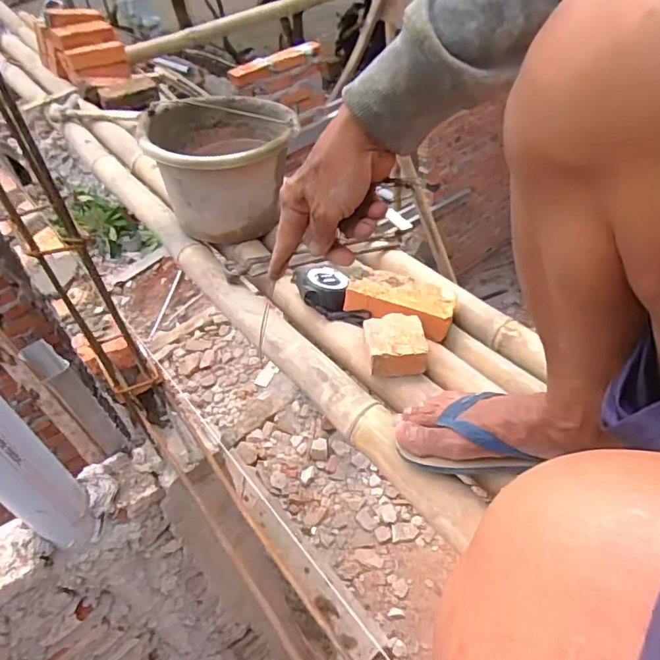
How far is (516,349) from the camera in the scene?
726 mm

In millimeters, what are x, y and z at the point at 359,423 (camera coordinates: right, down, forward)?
(37, 119, 640)

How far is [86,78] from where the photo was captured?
1.59 meters

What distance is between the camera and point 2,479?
1.938 feet

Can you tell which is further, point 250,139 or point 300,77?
point 300,77

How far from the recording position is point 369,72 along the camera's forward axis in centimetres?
37.4

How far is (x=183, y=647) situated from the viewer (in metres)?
1.15

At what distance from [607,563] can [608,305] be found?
224 millimetres

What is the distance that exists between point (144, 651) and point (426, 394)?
0.85 m

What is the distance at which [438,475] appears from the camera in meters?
0.57

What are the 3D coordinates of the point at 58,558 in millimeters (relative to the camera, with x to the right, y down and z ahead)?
(-388, 328, 716)

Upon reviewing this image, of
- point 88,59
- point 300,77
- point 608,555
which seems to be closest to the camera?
point 608,555

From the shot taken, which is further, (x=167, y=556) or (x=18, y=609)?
(x=167, y=556)

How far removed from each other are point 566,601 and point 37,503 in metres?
0.70

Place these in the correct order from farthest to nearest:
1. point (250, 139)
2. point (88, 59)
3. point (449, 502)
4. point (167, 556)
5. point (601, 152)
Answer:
point (88, 59)
point (250, 139)
point (167, 556)
point (449, 502)
point (601, 152)

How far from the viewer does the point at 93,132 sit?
145.9 centimetres

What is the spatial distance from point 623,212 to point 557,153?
0.134 ft

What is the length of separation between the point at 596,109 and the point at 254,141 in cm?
92.7

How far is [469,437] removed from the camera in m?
0.55

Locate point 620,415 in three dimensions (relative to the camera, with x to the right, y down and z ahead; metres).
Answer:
(0.184, 0.054, 0.317)

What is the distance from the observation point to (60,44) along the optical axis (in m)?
1.66

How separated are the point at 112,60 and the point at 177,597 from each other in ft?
5.29

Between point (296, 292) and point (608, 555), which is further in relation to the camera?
point (296, 292)
